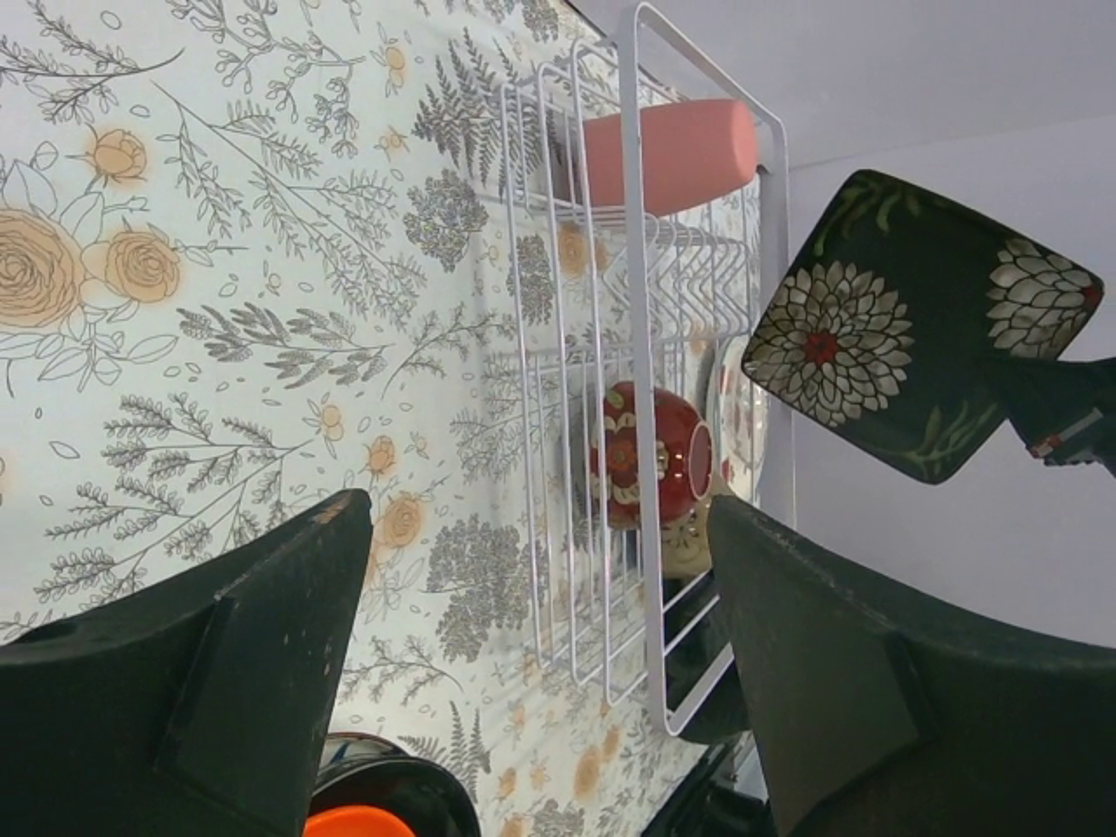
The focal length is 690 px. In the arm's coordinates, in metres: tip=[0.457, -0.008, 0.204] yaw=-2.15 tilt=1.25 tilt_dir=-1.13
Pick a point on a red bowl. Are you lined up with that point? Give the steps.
Red bowl: at (684, 443)
Going straight down, the gripper lands at: (118, 489)
Offset right in the image ≈ 0.330 m
Offset up in the image ≈ 0.025 m
Image right, in the arm's axes = (cos(yaw), sin(yaw)) = (cos(-2.15), sin(-2.15)) = (-0.547, -0.837)
Image up, in the arm's axes = (-sin(yaw), cos(yaw)) = (0.837, -0.547)
Move = offset right × image right + offset up × image up = 0.330 × (-0.547, -0.837) + 0.025 × (0.837, -0.547) = (-0.160, -0.290) m
Goal = tip + move = (0.457, -0.008) + (-0.160, -0.290) = (0.297, -0.298) m
Distance to move = √((-0.160)² + (-0.290)²) = 0.331 m
Lined up (within 0.02 m)? 0.331 ≥ 0.02, so no
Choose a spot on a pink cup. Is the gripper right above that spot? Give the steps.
Pink cup: at (700, 143)
Going straight down, the gripper lands at: (118, 489)
Offset right in the image ≈ 0.278 m
Offset up in the image ≈ 0.211 m
Image right, in the arm's axes = (cos(yaw), sin(yaw)) = (cos(-2.15), sin(-2.15)) = (-0.547, -0.837)
Image up, in the arm's axes = (-sin(yaw), cos(yaw)) = (0.837, -0.547)
Move = offset right × image right + offset up × image up = 0.278 × (-0.547, -0.837) + 0.211 × (0.837, -0.547) = (0.025, -0.348) m
Goal = tip + move = (0.457, -0.008) + (0.025, -0.348) = (0.482, -0.356) m
Distance to move = √(0.025² + (-0.348)²) = 0.349 m
Lined up (within 0.02 m)? 0.349 ≥ 0.02, so no
